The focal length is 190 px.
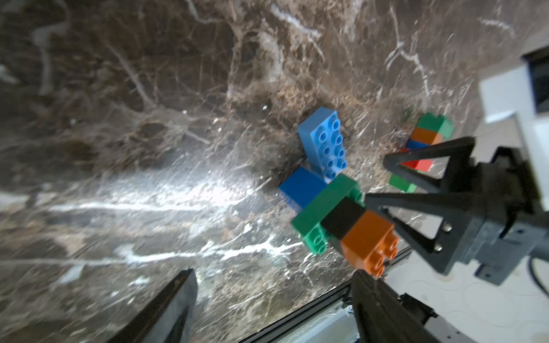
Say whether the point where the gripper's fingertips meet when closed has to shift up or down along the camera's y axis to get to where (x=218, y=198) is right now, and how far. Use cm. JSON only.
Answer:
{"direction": "up", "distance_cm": 3.0}

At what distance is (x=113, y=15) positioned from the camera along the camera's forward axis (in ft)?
0.294

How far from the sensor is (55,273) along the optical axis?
117 mm

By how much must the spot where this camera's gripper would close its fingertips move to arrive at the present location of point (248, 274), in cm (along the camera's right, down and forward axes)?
(-2.7, 6.2, 12.9)

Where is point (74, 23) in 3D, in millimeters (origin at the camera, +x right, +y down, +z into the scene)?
(-87, -61, 84)

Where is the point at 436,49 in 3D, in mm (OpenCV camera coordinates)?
(219, -153, 255)

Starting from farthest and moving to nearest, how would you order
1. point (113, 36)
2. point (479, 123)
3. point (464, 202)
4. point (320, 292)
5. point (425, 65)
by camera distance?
point (479, 123), point (320, 292), point (425, 65), point (464, 202), point (113, 36)

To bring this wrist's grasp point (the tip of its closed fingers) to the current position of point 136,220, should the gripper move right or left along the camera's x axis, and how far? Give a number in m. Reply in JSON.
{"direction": "left", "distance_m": 0.093}

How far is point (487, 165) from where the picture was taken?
157mm

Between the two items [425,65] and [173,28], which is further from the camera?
[425,65]

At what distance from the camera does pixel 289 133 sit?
17.4cm

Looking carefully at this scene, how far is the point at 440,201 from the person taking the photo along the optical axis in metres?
0.143

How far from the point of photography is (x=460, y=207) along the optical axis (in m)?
0.132

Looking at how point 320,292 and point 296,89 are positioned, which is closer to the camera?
point 296,89

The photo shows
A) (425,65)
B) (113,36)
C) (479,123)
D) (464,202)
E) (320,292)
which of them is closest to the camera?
(113,36)

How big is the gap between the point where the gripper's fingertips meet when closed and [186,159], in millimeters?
92

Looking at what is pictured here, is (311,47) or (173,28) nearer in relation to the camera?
(173,28)

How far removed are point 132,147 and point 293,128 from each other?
0.122 metres

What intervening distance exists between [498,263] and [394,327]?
0.143 m

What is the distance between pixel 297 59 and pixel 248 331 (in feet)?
1.073

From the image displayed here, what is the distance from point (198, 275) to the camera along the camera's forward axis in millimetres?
181

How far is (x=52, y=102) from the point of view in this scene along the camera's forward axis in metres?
0.090

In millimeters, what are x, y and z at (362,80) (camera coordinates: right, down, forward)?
(95, -89, 201)

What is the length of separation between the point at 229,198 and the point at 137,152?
7.5cm

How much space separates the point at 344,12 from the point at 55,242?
24.9 centimetres

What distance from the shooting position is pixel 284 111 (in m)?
0.162

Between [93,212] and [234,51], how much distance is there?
127 mm
